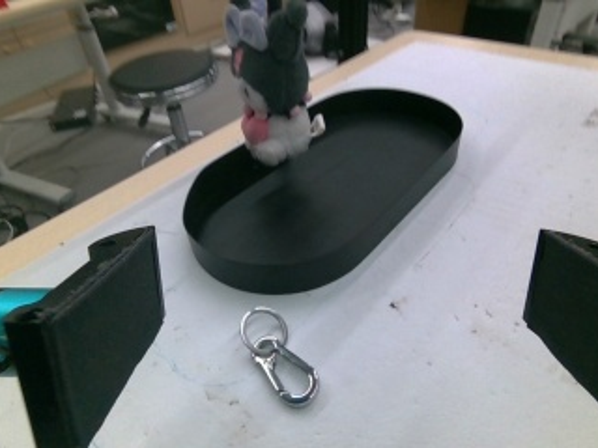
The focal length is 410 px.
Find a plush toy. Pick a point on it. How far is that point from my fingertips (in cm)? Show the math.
Where the fingertips would meet: at (337, 250), depth ≈ 11.4 cm
Plush toy: at (268, 58), depth ≈ 28.5 cm
Ahead = object depth - fingertip depth = 28.5 - 11.4 = 17.1 cm
Right of the fingertips ≈ -3.4 cm
Down from the fingertips ≈ -12.4 cm
Total distance = √(ahead² + right² + down²) = √(17.1² + (-3.4)² + (-12.4)²) = 21.4 cm
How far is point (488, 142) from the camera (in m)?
0.41
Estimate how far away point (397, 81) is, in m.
0.53
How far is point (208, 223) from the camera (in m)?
0.34
